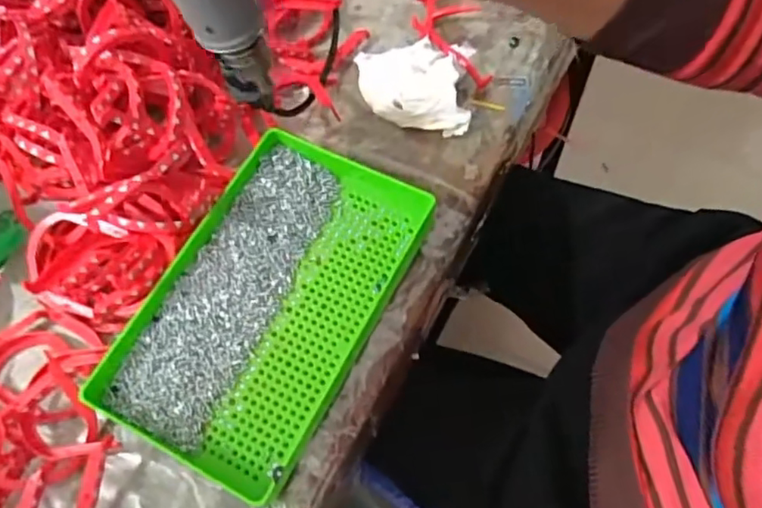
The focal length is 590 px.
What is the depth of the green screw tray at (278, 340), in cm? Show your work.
Edges: (350, 158), (172, 457)
Physical span ≈ 25.7 cm
Span in pixels = sqrt((350 - 172)^2 + (457 - 158)^2) = 348 px
Depth = focal length * physical span / span in pixels = 590 * 25.7 / 348 = 43.6 cm
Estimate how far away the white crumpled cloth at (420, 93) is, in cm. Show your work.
Edges: (358, 75), (462, 75)
Physical span ≈ 8.9 cm
Span in pixels = 462 - 358 = 104 px
Depth = focal length * physical span / span in pixels = 590 * 8.9 / 104 = 50.5 cm
